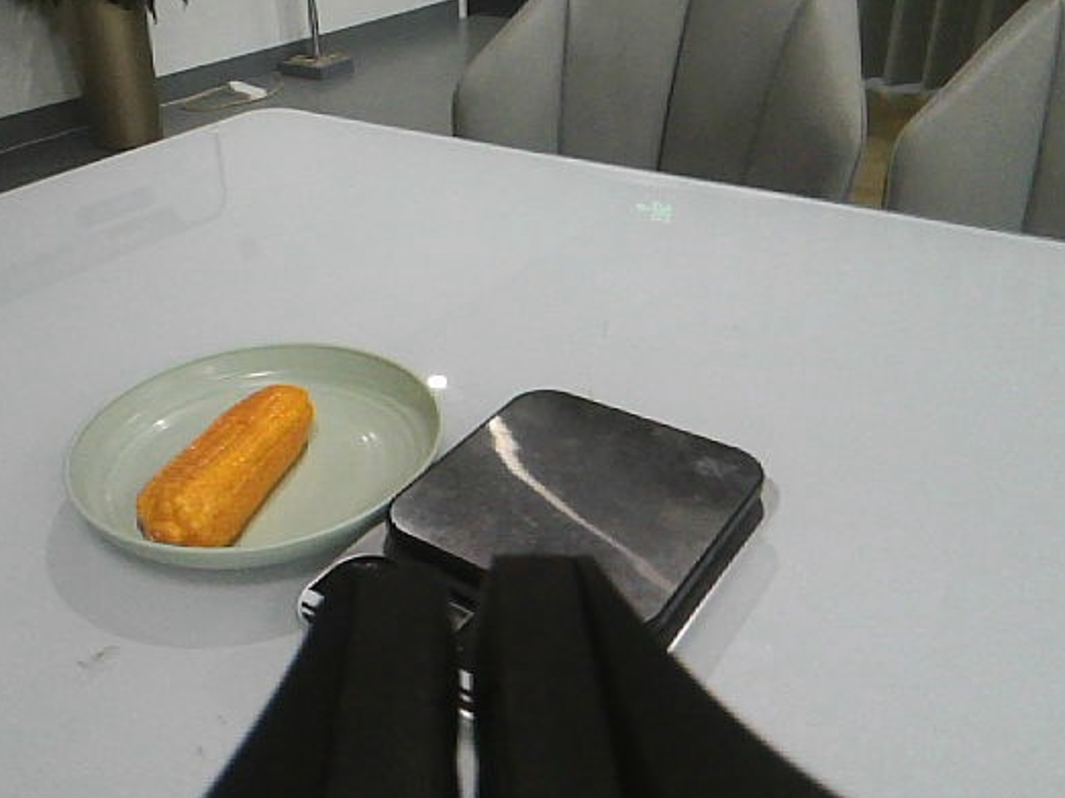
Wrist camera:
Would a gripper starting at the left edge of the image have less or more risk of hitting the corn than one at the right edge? more
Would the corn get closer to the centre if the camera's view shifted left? yes
